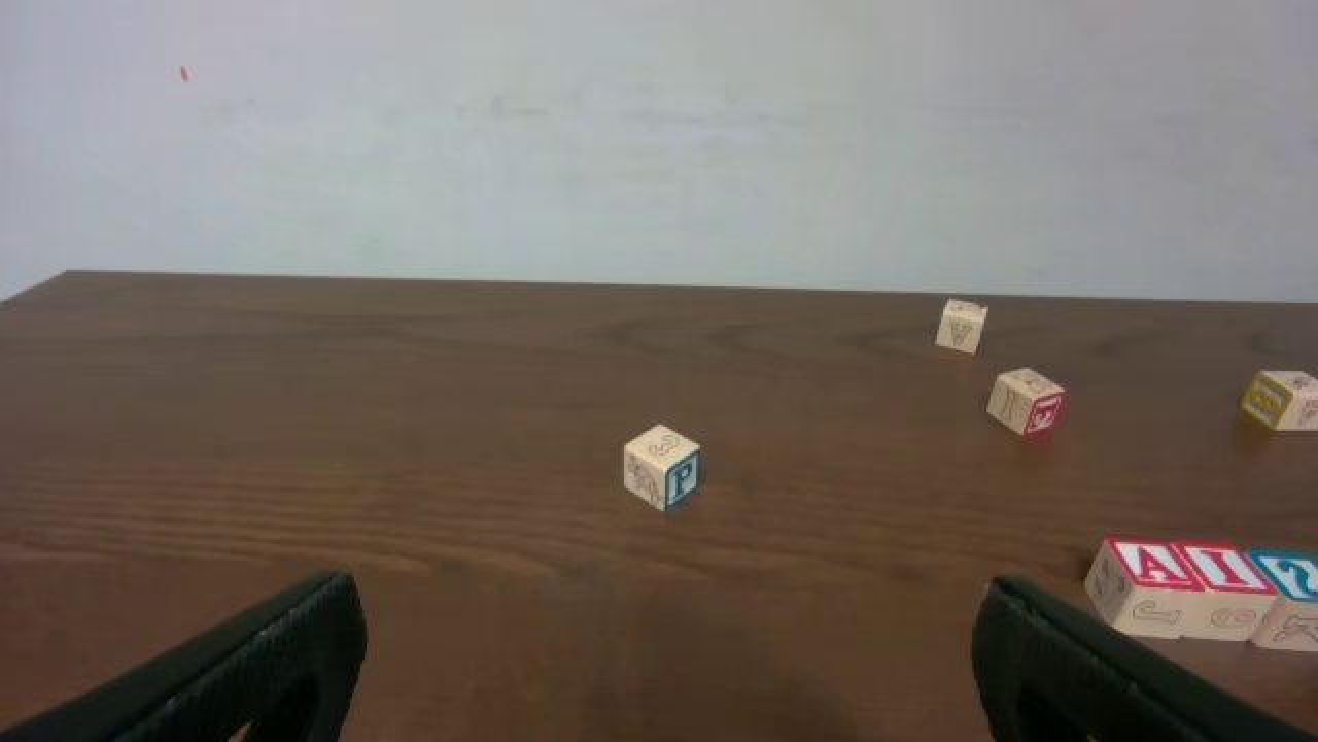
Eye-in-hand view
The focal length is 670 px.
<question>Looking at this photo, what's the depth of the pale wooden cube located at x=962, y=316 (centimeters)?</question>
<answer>The depth of the pale wooden cube located at x=962, y=316 is 50.8 cm.</answer>
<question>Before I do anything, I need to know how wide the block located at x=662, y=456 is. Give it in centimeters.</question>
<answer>The estimated width of the block located at x=662, y=456 is 4.6 cm.</answer>
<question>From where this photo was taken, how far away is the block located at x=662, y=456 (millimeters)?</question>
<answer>Looking through the camera, the block located at x=662, y=456 is about 354 mm away.</answer>
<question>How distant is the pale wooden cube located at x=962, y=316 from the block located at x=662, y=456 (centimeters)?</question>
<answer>The distance from the block located at x=662, y=456 to the pale wooden cube located at x=962, y=316 is 28.9 cm.</answer>
